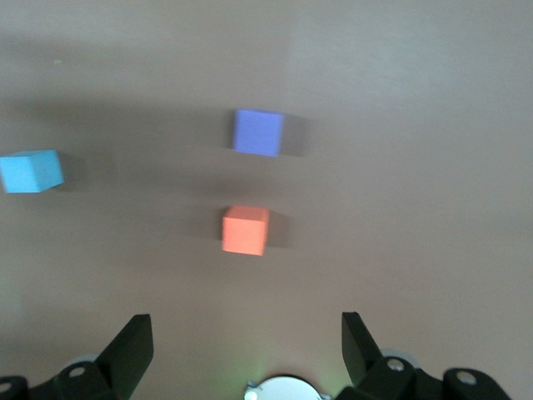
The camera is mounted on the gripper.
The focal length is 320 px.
<question>After rotating the frame by 180°, which direction from the blue block @ (x=28, y=171), right or left, would you look to find the orange block @ (x=245, y=224)?</question>
<answer>Left</answer>
<question>Suppose a caption reads 'the orange block @ (x=245, y=224) appears on the right side of the blue block @ (x=28, y=171)'. Is the caption in error?</question>
<answer>No</answer>
